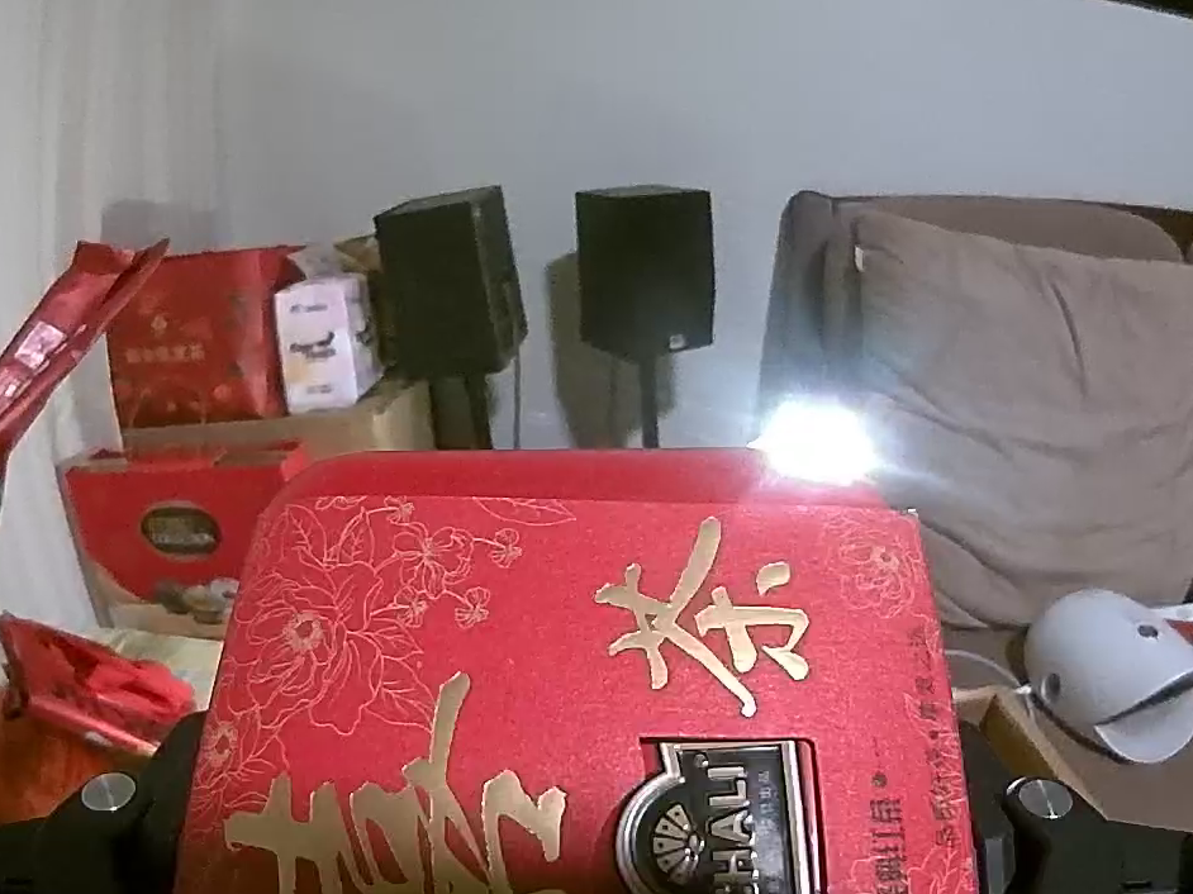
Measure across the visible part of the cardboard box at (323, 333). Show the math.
Actual size ≈ 16.6 cm
Edges: (314, 277), (337, 408)
Apparent size = √((337 − 314)² + (408 − 277)²) = 133 px
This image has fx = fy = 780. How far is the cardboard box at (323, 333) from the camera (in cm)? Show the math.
Distance = focal length × actual size ÷ apparent size = 780 × 16.6 ÷ 133 = 97.4 cm
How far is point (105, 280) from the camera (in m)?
0.271
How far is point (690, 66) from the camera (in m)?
1.094
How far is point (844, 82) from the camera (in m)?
1.063
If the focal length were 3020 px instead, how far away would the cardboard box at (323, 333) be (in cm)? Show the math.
Distance = focal length × actual size ÷ apparent size = 3020 × 16.6 ÷ 133 = 376.9 cm
